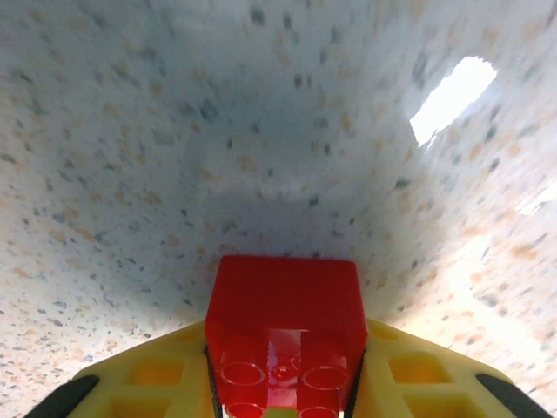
From the viewpoint of this photo, the half-hidden red brick at (285,323) is 6.8 cm away.
The distance separating the half-hidden red brick at (285,323) and the point at (479,235) is roughly 4.6 cm.
Relative to the camera, the point at (369,279) sits at a depth of 8.3 cm.
Measured from the camera, the point at (466,380) is 6.1 cm away.
